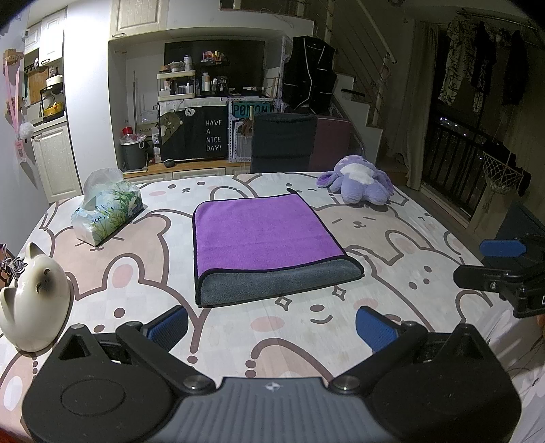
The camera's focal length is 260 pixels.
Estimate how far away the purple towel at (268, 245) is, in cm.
54.9
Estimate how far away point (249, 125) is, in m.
2.012
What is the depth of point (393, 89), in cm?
231.6
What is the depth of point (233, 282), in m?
0.402
